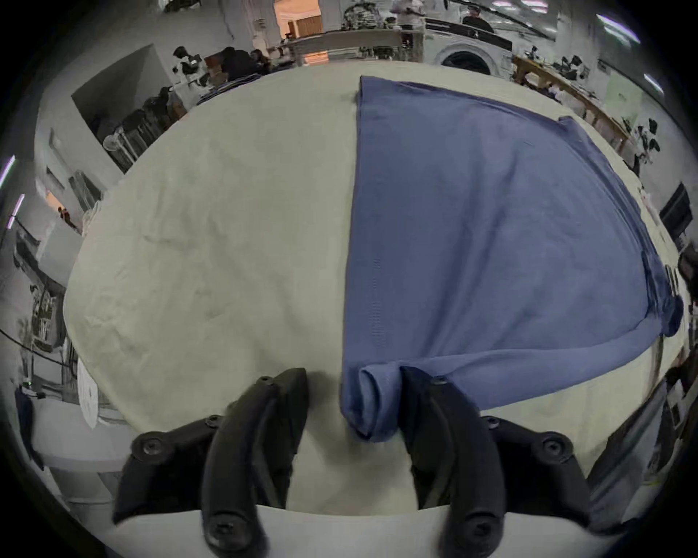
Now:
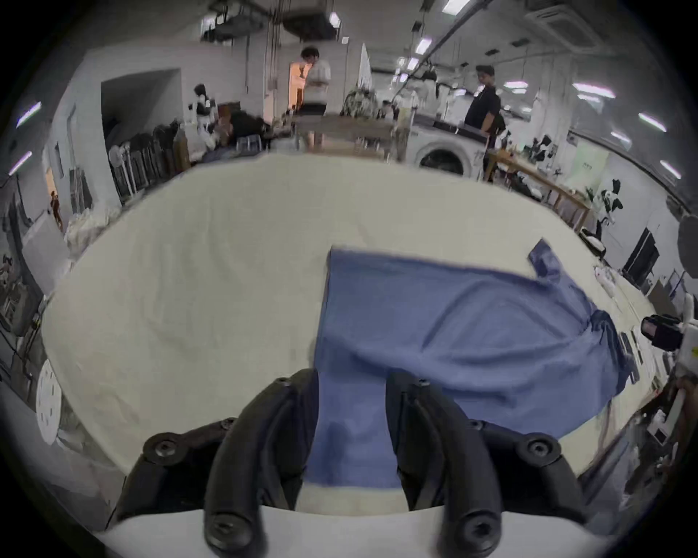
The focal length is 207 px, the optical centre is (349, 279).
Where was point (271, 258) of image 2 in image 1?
[284, 133]
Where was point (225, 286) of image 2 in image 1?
[231, 169]
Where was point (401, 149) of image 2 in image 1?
[416, 52]
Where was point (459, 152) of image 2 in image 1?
[483, 55]
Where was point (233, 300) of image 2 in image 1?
[241, 177]
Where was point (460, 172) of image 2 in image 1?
[487, 73]
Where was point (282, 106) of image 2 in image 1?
[275, 40]
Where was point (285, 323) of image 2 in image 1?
[306, 182]
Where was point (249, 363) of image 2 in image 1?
[261, 234]
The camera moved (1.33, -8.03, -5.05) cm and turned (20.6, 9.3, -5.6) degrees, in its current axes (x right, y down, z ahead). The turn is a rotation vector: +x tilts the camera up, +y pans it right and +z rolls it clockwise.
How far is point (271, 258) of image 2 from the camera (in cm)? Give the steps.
Match in image 1: (284, 133)
Lens distortion: too large to triangulate
Estimated depth ≈ 30.8 cm
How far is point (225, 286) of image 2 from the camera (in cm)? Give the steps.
Match in image 1: (231, 169)
Lens distortion: too large to triangulate
Estimated depth ≈ 25.8 cm
